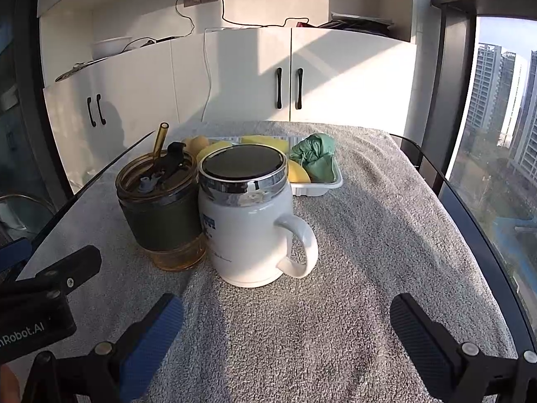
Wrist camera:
**Question:** Please work out how wide the mug near (250, 225) is.
(A) 12.2 cm
(B) 8.0 cm
**Answer:** B

**Question:** Figure out the length of the mug near (250, 225).
(A) 7.8 cm
(B) 24.4 cm
(C) 13.8 cm
(D) 43.1 cm
**Answer:** C

**Question:** Which object lies further away from the lens, the green cloth near (316, 157) or the mug near (250, 225)?
(A) the green cloth
(B) the mug
**Answer:** A

**Question:** Work out how far the white tray near (318, 187) is from the camera's viewpoint.
(A) 34.1 cm
(B) 55.7 cm
**Answer:** A

